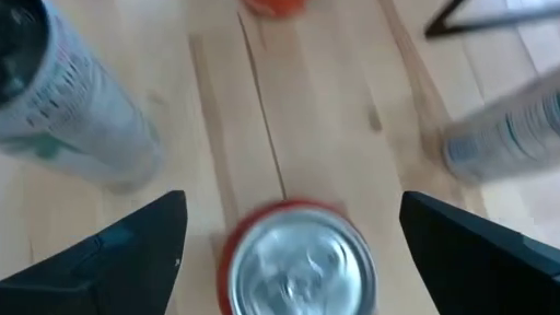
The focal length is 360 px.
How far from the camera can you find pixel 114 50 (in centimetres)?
27.5

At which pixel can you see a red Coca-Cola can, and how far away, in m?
(298,272), 0.130 m

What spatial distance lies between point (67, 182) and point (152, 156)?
73 millimetres

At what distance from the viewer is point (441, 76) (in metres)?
0.291

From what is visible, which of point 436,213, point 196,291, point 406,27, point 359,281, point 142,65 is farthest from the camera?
point 406,27

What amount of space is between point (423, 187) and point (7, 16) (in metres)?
0.261

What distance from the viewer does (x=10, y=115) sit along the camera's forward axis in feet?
0.354

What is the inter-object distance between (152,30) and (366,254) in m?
0.242

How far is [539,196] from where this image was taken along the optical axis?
0.274m

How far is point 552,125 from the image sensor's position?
17.5 cm

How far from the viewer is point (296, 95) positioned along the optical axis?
10.96 inches

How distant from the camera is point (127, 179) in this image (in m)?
0.225

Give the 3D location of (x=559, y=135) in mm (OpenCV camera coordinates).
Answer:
(134, -11, 173)

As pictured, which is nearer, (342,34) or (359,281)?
(359,281)

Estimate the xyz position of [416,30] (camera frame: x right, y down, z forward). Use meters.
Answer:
(0.114, -0.107, 0.299)

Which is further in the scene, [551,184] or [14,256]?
[551,184]

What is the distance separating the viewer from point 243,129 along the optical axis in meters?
0.269
